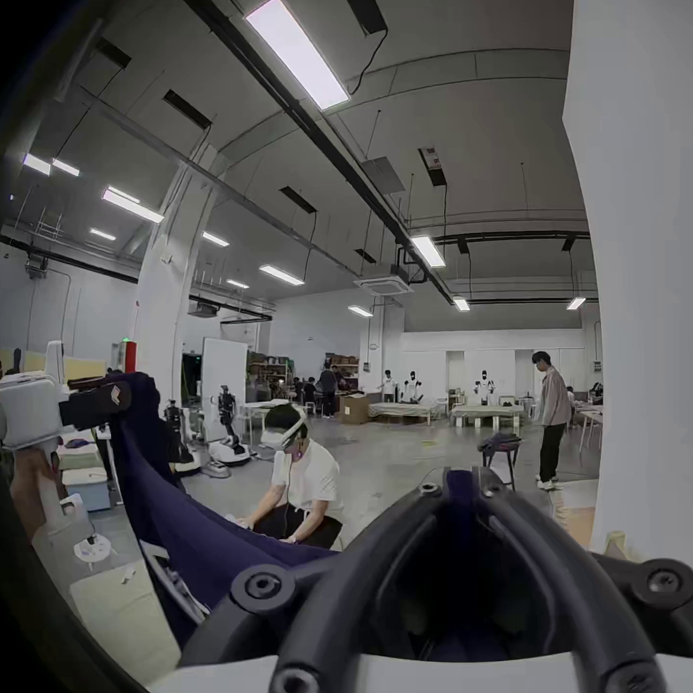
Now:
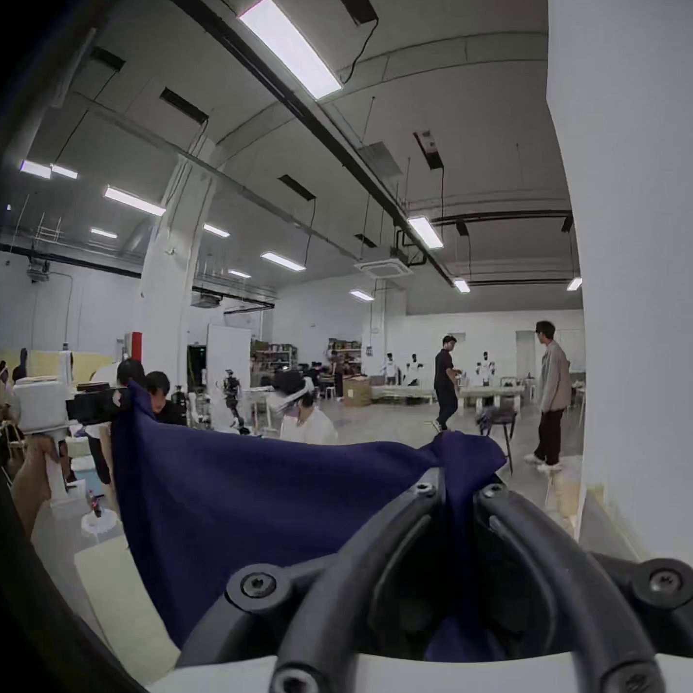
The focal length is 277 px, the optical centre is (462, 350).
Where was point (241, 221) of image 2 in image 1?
[240, 231]
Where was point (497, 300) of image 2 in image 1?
[497, 319]
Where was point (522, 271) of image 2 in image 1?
[522, 289]
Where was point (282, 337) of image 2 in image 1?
[278, 349]
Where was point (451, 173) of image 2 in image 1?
[454, 191]
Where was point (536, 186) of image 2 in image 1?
[540, 206]
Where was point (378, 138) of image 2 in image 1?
[382, 153]
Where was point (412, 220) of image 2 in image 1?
[414, 238]
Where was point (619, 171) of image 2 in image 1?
[656, 208]
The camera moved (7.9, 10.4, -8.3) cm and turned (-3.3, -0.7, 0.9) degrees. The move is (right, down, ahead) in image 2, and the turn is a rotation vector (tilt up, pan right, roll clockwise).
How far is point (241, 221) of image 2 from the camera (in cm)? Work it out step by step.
In image 1: (240, 231)
Lens distortion: too large to triangulate
Depth ≈ 570.3 cm
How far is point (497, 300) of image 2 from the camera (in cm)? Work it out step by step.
In image 1: (497, 319)
Lens distortion: small
Corrected for the turn = (497, 319) rotated by (3.3, 0.7, -0.9) degrees = (500, 302)
Parallax in x = 500 - 497 = 3 px, too small to triangulate
Depth ≈ 877.5 cm
